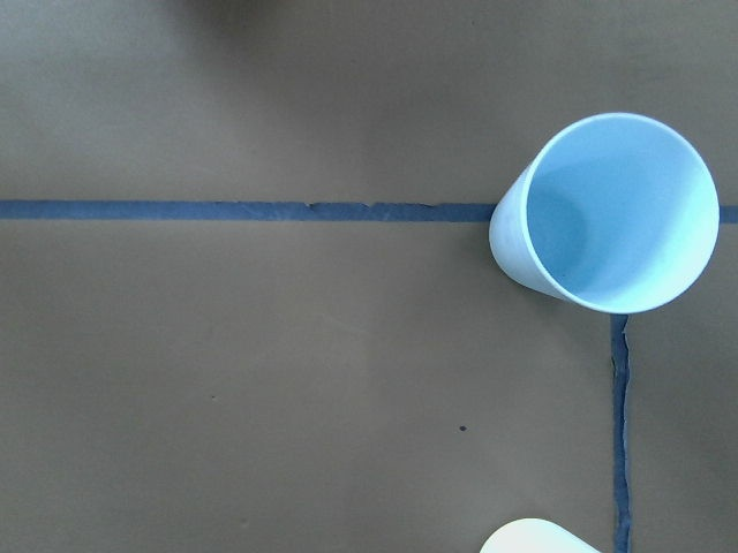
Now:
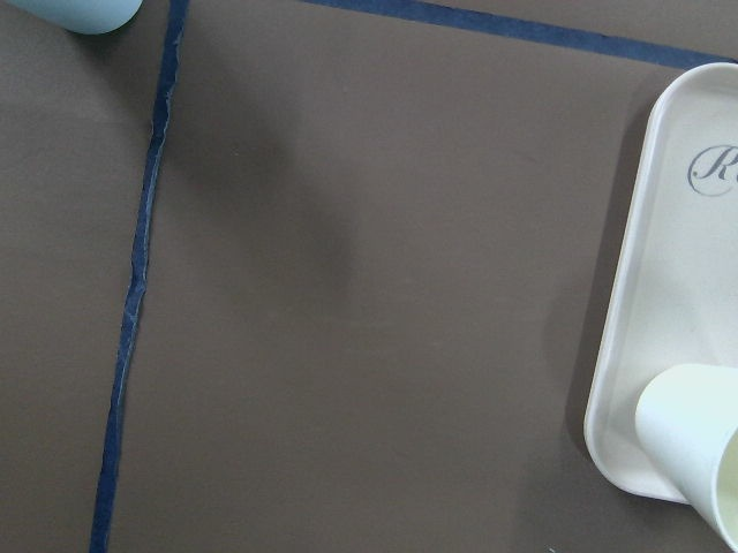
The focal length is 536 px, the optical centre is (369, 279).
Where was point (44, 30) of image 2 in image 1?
[500, 290]
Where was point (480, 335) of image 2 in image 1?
out of view
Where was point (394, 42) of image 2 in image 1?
out of view
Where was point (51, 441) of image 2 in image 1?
out of view
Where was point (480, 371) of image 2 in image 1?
out of view
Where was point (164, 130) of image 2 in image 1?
[630, 367]
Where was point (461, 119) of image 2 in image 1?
out of view
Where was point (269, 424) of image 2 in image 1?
out of view
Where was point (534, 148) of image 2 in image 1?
out of view
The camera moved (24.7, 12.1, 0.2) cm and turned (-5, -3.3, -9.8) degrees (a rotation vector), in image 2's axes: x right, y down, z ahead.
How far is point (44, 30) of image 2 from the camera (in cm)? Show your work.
In image 1: (500, 290)
Lens distortion: small
With the camera's turn undone = (500, 290) rotated by (5, 3.3, 9.8) degrees = (533, 268)
Disparity in x = 533 - 44 = 489 px
Pixels from centre = 533 - 369 = 164 px
Depth = (focal length · move right - pixels from centre · move ahead) / disparity = (536 · 24.7 - 164 · 0.2) / 489 = (13239.2 - 32.8) / 489 = 13206.4 / 489 = 27.0 cm
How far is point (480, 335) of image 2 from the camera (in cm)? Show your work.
In image 1: out of view, so can't triangulate
Depth by eye ≈ 27.7 cm
